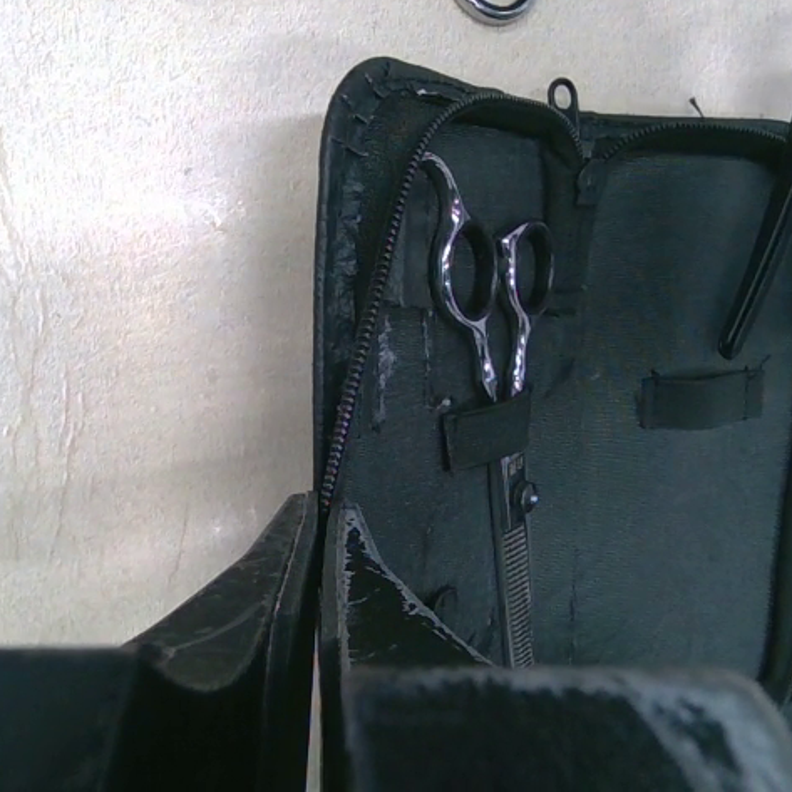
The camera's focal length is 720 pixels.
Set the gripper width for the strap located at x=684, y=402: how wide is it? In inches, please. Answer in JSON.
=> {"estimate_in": 0.7}
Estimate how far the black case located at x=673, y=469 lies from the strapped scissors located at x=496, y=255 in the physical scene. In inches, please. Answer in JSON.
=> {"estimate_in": 4.0}
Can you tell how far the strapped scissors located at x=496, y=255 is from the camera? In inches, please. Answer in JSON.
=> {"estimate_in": 7.7}
